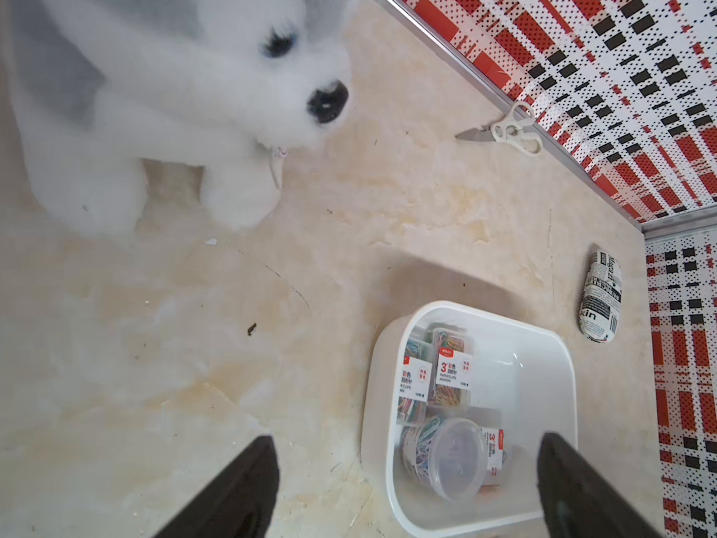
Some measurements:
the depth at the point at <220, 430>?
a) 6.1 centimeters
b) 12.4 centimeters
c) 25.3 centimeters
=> c
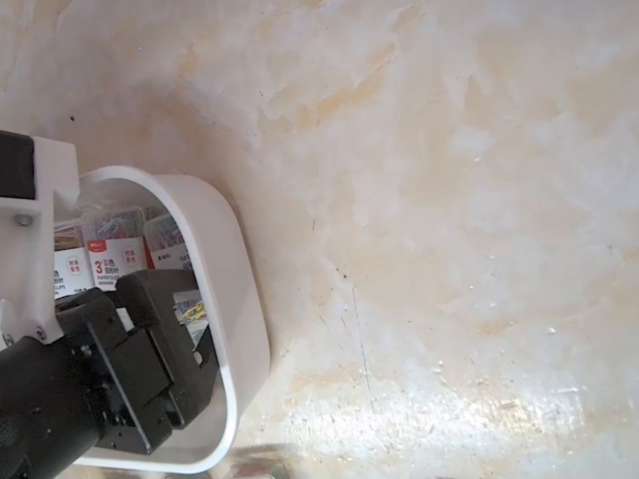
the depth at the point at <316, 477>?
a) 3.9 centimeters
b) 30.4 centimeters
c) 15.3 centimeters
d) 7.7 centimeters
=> b
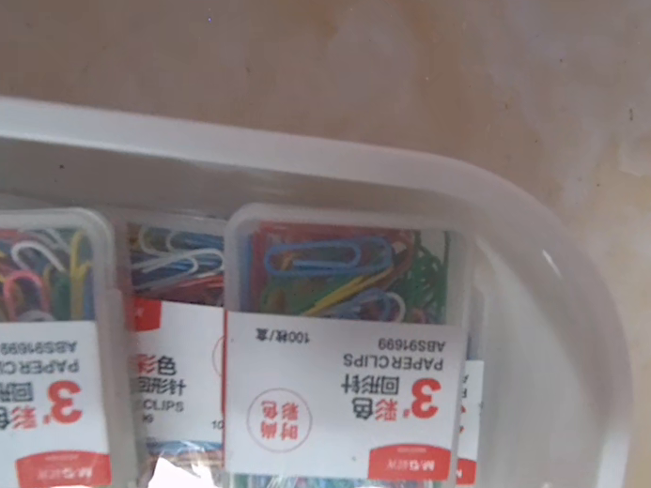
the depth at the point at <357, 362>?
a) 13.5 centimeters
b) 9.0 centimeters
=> a
